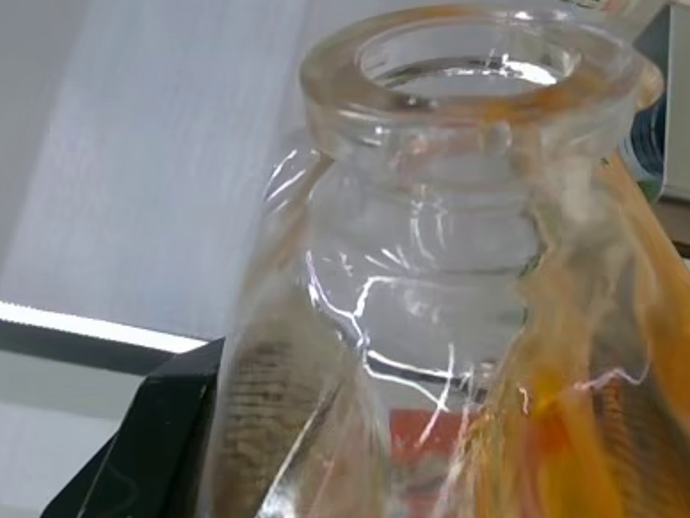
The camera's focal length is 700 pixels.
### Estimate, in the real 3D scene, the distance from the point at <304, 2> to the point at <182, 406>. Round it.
Just about 67 cm.

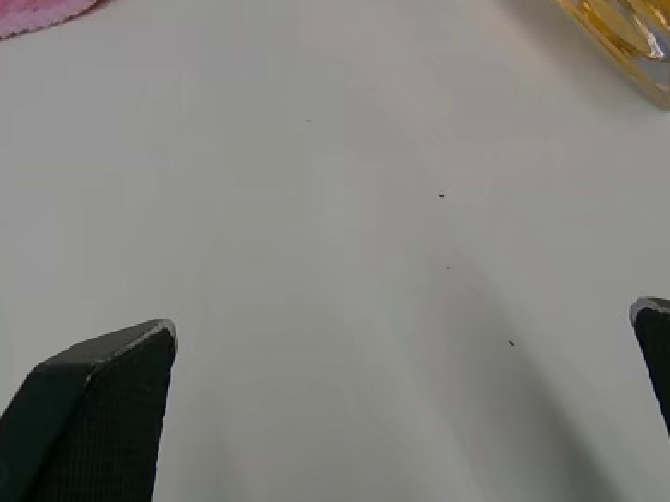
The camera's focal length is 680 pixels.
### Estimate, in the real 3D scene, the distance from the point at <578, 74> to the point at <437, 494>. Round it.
Just about 13 cm.

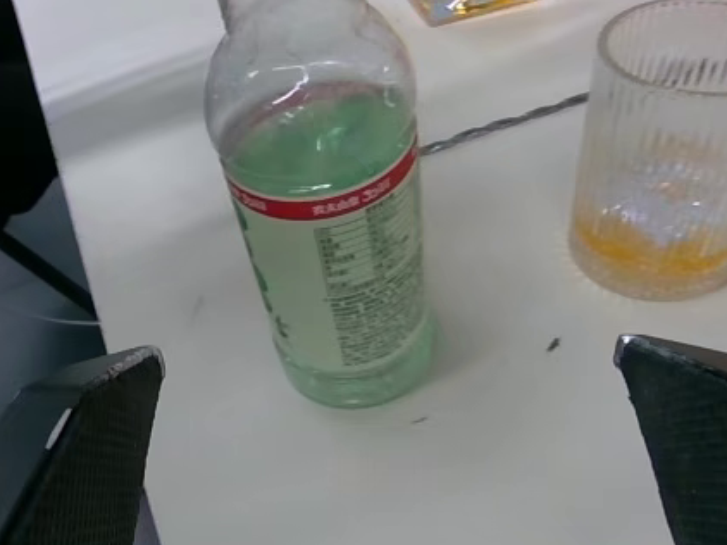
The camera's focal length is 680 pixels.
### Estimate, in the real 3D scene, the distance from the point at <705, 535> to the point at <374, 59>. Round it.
Just about 14 cm.

